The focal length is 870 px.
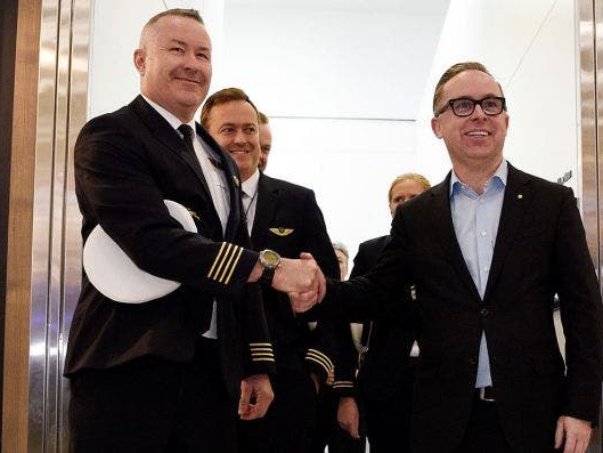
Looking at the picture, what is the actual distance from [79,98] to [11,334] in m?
0.71

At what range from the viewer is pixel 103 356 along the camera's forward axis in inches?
64.7

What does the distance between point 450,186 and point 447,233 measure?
16 cm

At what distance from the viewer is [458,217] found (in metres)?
2.17

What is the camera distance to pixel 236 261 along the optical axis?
1.77 metres

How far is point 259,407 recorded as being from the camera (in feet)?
6.61

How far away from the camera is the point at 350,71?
899cm

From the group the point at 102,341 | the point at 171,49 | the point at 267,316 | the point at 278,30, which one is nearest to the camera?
the point at 102,341

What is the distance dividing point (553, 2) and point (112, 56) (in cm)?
148

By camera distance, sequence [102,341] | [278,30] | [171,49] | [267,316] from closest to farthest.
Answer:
[102,341]
[171,49]
[267,316]
[278,30]

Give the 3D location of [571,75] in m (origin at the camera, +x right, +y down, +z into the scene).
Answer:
(0.83, -0.46, 2.65)

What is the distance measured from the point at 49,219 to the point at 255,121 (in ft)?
2.27

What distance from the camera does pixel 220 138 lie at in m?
2.69

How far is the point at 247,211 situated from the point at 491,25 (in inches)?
85.3

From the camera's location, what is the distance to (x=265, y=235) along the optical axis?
8.26 feet

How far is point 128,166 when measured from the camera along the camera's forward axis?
5.80 ft

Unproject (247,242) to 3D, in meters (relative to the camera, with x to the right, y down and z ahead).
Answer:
(-0.13, 0.04, 2.03)

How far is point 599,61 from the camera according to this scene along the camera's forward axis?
252cm

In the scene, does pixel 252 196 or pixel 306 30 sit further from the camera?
pixel 306 30

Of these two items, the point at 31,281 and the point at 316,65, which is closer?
the point at 31,281

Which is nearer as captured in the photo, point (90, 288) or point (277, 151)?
point (90, 288)

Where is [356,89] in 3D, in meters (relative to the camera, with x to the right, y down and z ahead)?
(0.58, -1.45, 9.19)

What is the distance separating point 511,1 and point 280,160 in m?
5.85
